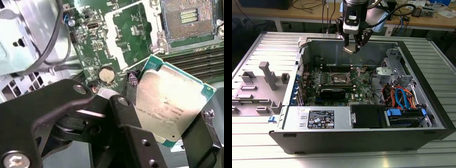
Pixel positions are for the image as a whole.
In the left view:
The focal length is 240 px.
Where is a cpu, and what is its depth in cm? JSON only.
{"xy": [168, 101], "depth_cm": 14.7}
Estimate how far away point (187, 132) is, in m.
0.158
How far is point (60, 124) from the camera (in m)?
0.102
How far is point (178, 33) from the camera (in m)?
0.279
